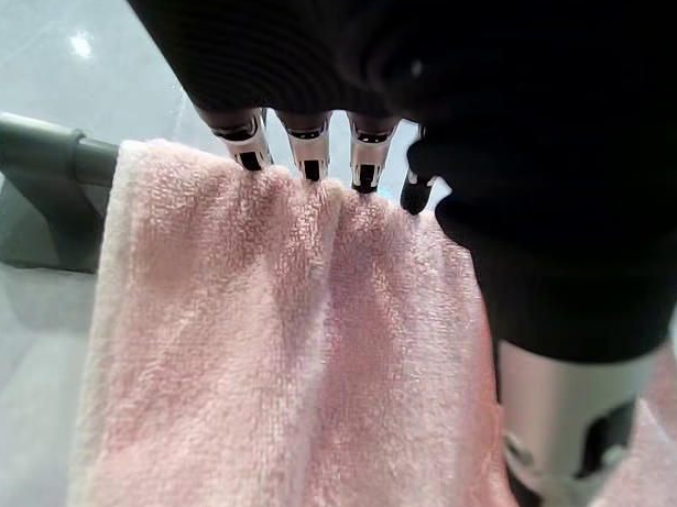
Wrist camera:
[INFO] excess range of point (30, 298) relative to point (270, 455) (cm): 3.3
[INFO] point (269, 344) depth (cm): 13.3
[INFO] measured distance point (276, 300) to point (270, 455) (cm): 5.6
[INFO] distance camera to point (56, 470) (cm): 14.1
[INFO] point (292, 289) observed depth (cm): 14.1
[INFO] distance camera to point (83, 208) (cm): 13.8
